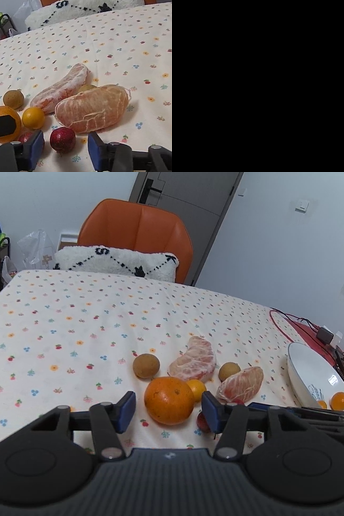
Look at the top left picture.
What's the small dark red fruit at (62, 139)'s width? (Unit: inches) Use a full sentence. From the image, the width of the small dark red fruit at (62, 139) is estimated at 1.0 inches.
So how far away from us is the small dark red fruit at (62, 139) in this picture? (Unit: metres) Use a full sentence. The estimated depth of the small dark red fruit at (62, 139) from the camera is 0.166 metres.
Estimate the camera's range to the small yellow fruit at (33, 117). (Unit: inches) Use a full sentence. Measured from the camera, the small yellow fruit at (33, 117) is 7.9 inches away.
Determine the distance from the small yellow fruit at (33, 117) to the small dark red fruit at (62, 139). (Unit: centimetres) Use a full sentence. In the real scene, the small yellow fruit at (33, 117) and the small dark red fruit at (62, 139) are separated by 4.9 centimetres, point to point.
